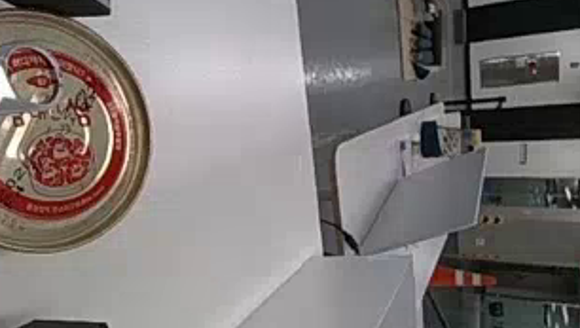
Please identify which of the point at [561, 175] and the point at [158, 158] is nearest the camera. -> The point at [158, 158]
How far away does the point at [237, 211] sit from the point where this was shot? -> About 0.9 ft
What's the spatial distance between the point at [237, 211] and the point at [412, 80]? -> About 15.2 ft
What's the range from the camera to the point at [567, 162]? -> About 28.3 ft
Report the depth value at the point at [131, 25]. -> About 0.7 ft
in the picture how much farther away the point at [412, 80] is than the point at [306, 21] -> About 6.4 ft
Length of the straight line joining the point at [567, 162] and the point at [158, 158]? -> About 34.2 ft
